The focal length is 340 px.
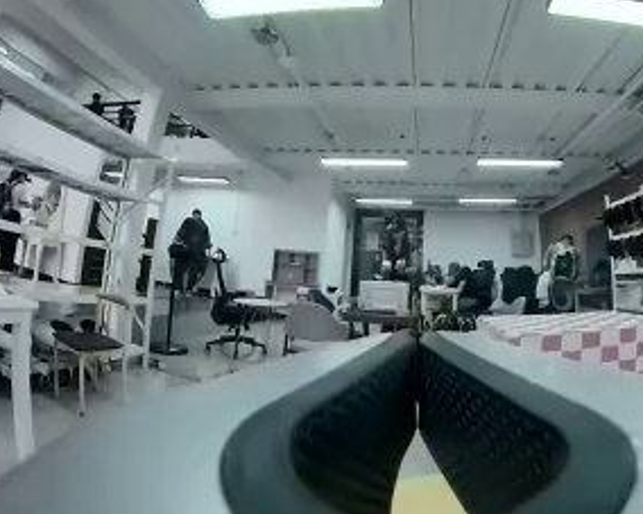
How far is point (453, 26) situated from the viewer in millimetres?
2036

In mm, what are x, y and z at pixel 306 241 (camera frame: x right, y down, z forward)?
(-204, -210, 4774)

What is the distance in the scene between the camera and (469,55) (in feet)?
7.725

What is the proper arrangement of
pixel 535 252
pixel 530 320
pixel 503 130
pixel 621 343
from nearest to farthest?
pixel 621 343
pixel 530 320
pixel 503 130
pixel 535 252

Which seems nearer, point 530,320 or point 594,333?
point 594,333

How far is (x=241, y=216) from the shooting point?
4986mm

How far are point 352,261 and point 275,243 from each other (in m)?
1.092

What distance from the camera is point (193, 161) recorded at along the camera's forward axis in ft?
16.093

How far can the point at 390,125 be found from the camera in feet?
12.962

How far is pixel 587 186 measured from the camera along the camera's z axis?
3845 mm

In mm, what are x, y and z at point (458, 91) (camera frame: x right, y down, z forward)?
(1318, -1610, 2896)

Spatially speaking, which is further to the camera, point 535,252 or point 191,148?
point 191,148

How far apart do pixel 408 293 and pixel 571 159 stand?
3.029 metres

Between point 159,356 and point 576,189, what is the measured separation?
5.576 meters

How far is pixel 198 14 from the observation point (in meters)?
2.341

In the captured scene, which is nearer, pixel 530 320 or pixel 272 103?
pixel 530 320

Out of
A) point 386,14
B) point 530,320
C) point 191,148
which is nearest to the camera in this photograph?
point 530,320

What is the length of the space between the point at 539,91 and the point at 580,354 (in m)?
2.793

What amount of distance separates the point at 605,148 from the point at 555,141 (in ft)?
2.449

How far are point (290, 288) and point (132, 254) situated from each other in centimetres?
216.3

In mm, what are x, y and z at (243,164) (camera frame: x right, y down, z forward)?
(-1139, -1273, 4811)

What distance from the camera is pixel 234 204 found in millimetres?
4996

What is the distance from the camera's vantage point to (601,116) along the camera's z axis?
8.541ft
